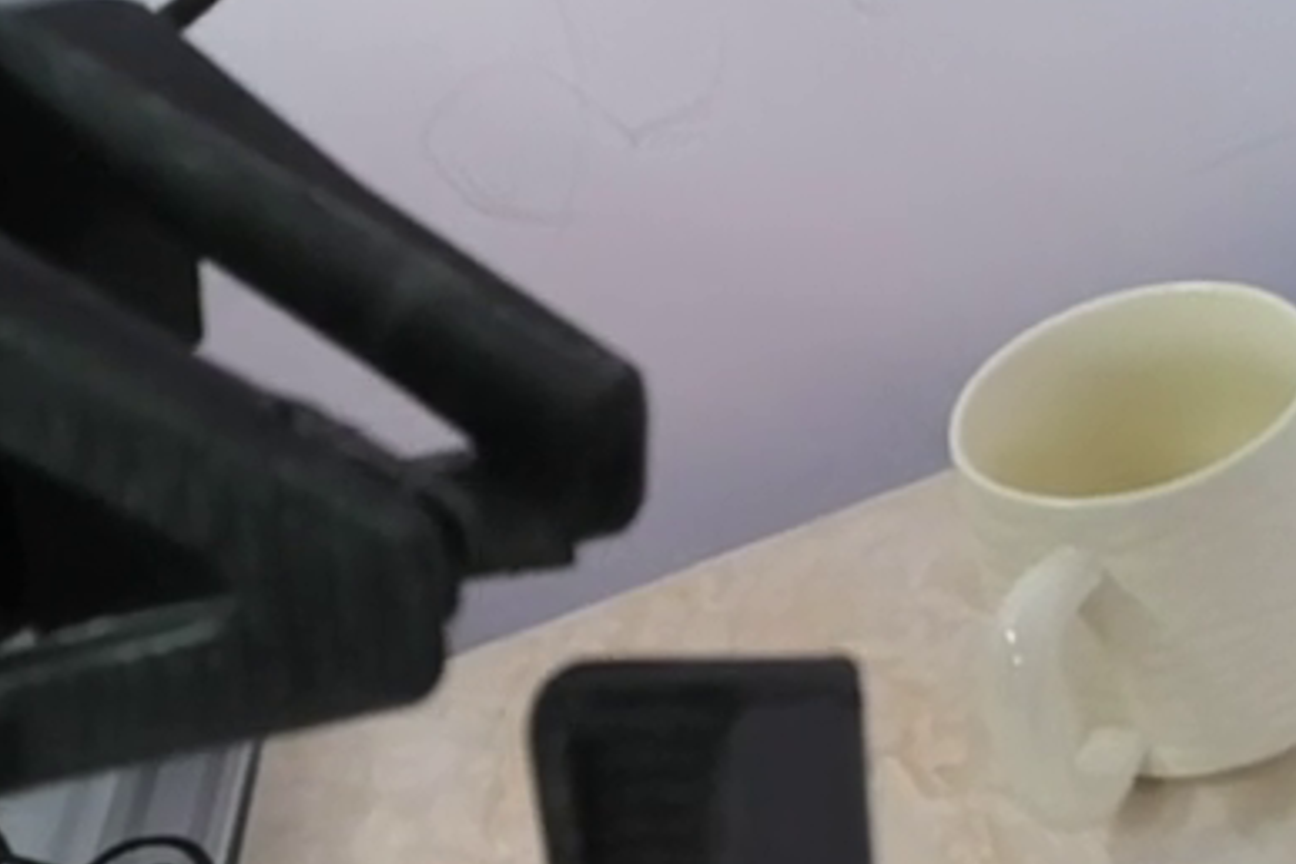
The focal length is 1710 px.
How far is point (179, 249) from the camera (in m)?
0.165
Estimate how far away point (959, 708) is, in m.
0.462
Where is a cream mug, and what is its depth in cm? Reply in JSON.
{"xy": [1180, 544], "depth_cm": 36.5}
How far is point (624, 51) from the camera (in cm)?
52.2
